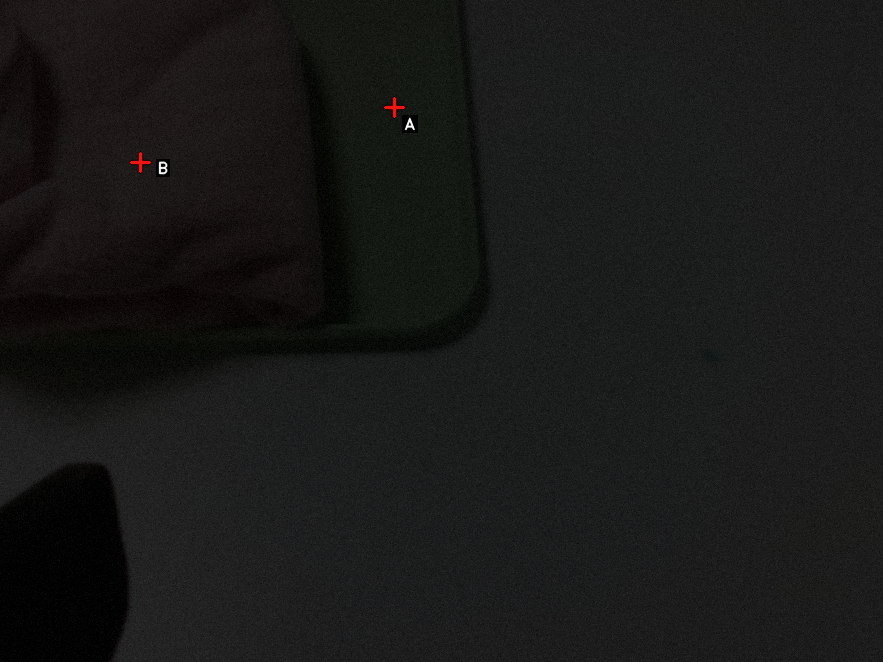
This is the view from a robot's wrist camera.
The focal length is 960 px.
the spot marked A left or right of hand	Left.
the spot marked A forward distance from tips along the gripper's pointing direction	14.7 inches.
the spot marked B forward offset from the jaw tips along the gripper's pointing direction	10.3 inches.
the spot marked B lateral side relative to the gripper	Left.
